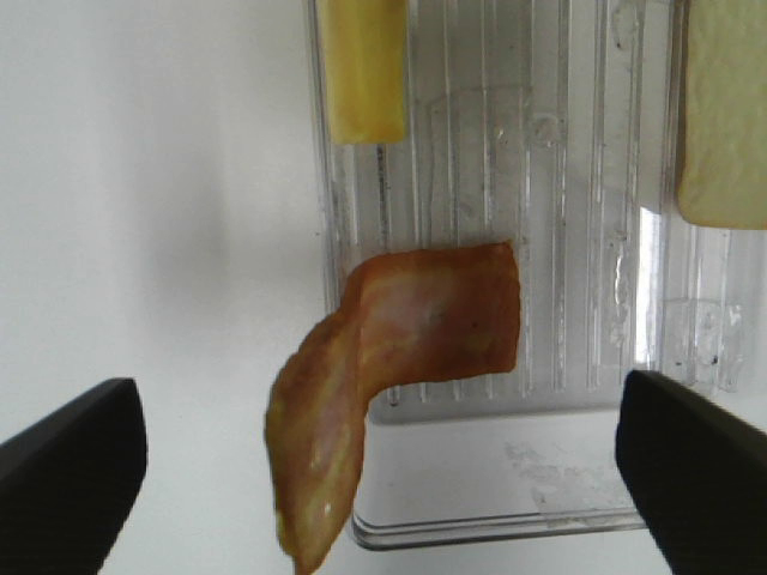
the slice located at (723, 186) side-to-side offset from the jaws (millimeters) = right: 93
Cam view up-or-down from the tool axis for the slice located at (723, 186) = up
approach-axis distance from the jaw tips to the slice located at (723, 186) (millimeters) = 55
